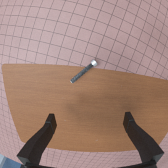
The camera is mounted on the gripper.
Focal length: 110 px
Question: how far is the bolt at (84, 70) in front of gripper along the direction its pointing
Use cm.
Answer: approximately 4.7 centimetres

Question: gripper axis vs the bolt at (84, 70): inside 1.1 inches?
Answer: no

